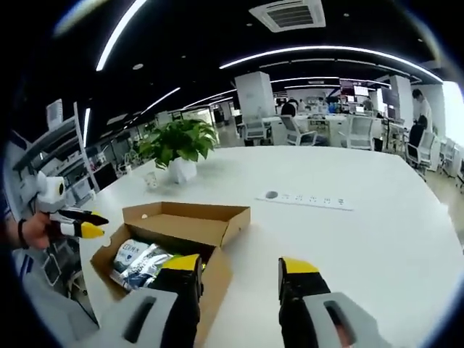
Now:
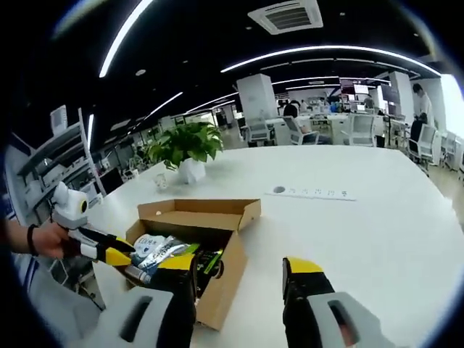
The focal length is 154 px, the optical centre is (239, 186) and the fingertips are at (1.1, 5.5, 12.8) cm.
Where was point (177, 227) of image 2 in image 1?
[160, 235]
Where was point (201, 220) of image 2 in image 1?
[187, 227]
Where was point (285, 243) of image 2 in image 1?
[275, 255]
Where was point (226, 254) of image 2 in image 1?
[207, 272]
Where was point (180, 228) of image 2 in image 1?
[163, 237]
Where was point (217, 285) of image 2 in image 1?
[204, 299]
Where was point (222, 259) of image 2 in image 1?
[202, 278]
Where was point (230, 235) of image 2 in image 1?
[212, 250]
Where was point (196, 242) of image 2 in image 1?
[178, 253]
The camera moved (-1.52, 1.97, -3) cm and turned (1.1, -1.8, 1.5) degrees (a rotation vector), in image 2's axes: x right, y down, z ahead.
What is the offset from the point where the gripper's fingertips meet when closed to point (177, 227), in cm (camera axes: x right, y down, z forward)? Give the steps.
Match in image 1: (160, 235)
Lens distortion: too large to triangulate
Depth ≈ 29.6 cm
Right of the camera ≈ -13.1 cm
Down from the camera ≈ 8.5 cm
From the fingertips = (right, down, depth) - fingertips = (-13.1, 8.5, 29.6) - (1.1, 5.5, 12.8) = (-14.2, 3.0, 16.8) cm
Would the fingertips close on that exact spot? no
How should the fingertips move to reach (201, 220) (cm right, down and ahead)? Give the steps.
Match in image 1: (187, 227)
Lens distortion: too large to triangulate
Depth ≈ 35.0 cm
Right of the camera ≈ -8.9 cm
Down from the camera ≈ 8.0 cm
From the fingertips = (right, down, depth) - fingertips = (-8.9, 8.0, 35.0) - (1.1, 5.5, 12.8) = (-10.0, 2.5, 22.2) cm
Would the fingertips close on that exact spot? no
